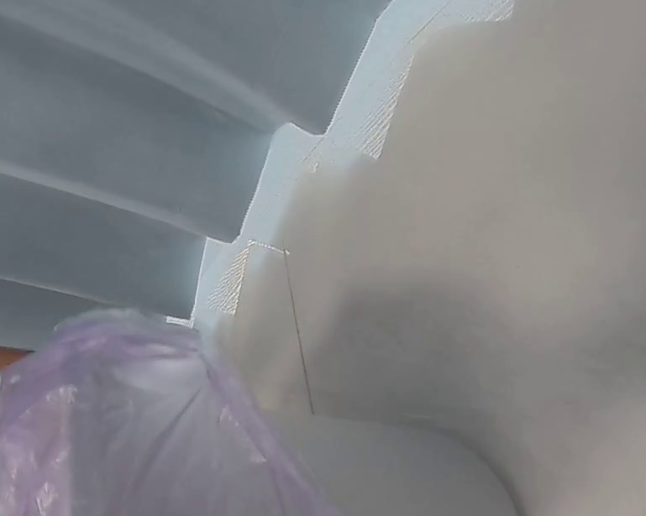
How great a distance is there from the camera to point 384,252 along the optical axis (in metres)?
0.384

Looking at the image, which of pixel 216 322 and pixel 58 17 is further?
pixel 216 322

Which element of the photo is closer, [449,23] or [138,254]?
[449,23]

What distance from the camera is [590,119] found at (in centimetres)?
25.5

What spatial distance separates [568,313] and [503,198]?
10.0 cm

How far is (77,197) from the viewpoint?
0.541m

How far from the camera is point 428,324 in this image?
32.4cm

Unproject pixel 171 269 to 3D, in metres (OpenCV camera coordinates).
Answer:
(-0.217, 0.013, 0.620)

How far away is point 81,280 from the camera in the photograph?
55.7cm

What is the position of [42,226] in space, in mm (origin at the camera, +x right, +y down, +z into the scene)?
(-358, -49, 521)

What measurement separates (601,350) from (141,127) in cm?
48.4

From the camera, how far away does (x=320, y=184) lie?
49.9cm

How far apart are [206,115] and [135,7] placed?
0.166 meters

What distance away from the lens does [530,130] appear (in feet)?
0.955

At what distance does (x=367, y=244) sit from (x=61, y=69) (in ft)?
1.199

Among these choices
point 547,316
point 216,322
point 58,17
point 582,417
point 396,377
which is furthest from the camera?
point 216,322

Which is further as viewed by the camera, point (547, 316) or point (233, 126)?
point (233, 126)

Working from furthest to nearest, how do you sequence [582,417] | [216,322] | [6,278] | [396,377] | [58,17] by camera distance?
[216,322] → [6,278] → [58,17] → [396,377] → [582,417]

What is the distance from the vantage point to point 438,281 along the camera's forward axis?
0.327m

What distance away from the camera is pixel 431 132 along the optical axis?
0.374 meters

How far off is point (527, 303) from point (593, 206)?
0.075 meters

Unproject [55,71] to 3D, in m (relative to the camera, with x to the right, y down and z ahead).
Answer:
(-0.278, -0.198, 0.415)

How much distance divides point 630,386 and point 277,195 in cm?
47.0
